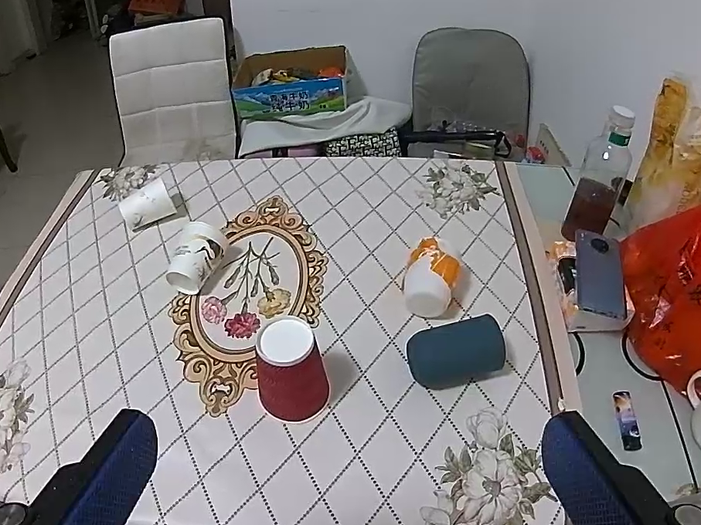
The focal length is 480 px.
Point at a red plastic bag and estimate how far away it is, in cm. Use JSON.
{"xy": [698, 286], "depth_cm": 49.6}
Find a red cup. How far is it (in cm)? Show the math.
Pixel: (290, 370)
Edge pixels: (256, 376), (323, 361)
Apparent size = √((323 - 256)² + (376 - 361)²) = 69 px
Actual size ≈ 7.5 cm
Depth = focal length · actual size / apparent size = 480 · 7.5 / 69 = 52.2 cm
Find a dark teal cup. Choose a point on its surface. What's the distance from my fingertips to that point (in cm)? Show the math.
Where the fingertips would meet: at (352, 410), depth ≈ 12.9 cm
Dark teal cup: at (455, 351), depth ≈ 54.1 cm
Ahead = object depth - fingertip depth = 54.1 - 12.9 = 41.2 cm
Right of the fingertips ≈ 12.4 cm
Down from the fingertips ≈ 4.8 cm
Straight-line distance = √(ahead² + right² + down²) = √(41.2² + 12.4² + 4.8²) = 43.3 cm
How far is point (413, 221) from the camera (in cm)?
79.4
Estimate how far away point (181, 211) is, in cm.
81.2
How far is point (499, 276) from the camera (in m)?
0.706
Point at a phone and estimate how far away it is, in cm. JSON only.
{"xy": [597, 272], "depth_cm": 61.8}
